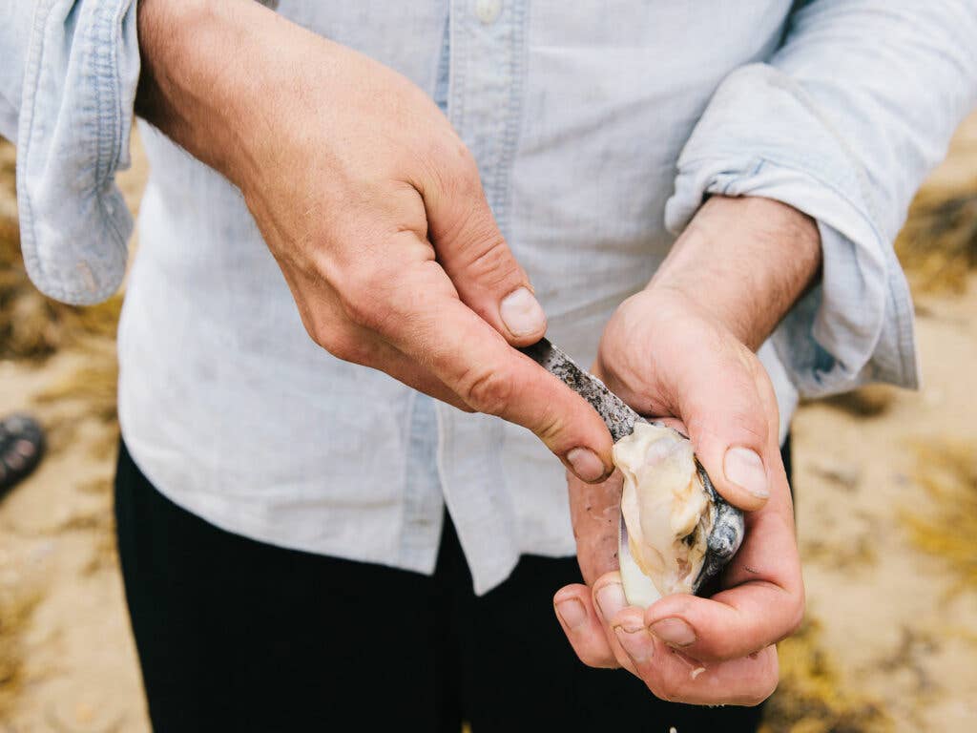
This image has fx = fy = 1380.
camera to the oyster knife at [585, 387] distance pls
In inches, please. 17.5 inches
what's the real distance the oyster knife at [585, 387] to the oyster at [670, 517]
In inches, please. 2.0 inches
